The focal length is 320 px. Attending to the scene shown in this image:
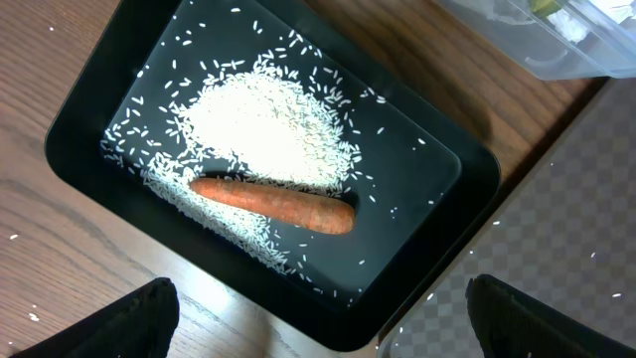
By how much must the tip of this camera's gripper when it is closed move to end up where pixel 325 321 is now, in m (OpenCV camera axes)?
(0.005, 0.083, 0.170)

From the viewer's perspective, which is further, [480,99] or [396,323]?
[396,323]

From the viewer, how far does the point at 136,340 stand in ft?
0.256

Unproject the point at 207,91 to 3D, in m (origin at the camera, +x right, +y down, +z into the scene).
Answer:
(-0.086, -0.066, 0.244)

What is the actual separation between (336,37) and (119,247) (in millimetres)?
243

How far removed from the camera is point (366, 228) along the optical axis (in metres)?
0.266

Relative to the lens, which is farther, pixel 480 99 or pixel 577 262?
pixel 577 262

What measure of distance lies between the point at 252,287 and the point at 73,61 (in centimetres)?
22.0

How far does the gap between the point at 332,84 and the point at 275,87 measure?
4.3cm

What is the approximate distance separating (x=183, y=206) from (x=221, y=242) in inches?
1.65

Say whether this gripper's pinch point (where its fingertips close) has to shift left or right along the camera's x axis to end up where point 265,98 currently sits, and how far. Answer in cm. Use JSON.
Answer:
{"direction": "left", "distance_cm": 4.1}

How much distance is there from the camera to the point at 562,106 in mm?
251

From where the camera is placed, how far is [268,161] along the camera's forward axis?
25.4cm

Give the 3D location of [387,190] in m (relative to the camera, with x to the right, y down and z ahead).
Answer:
(0.053, 0.009, 0.260)

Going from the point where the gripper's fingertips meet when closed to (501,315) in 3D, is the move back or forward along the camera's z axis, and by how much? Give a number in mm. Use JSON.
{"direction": "back", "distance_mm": 21}

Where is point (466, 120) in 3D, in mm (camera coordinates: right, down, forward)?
(114, -46, 253)

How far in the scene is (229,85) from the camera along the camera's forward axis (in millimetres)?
243

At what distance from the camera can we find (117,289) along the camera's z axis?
0.278 m

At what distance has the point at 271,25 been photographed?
235mm

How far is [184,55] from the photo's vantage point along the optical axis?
239 mm

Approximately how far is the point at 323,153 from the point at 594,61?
178 millimetres

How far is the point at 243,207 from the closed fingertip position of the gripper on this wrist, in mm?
161

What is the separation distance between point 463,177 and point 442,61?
9.1cm

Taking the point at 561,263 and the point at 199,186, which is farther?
the point at 561,263

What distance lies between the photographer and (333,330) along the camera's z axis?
260 mm
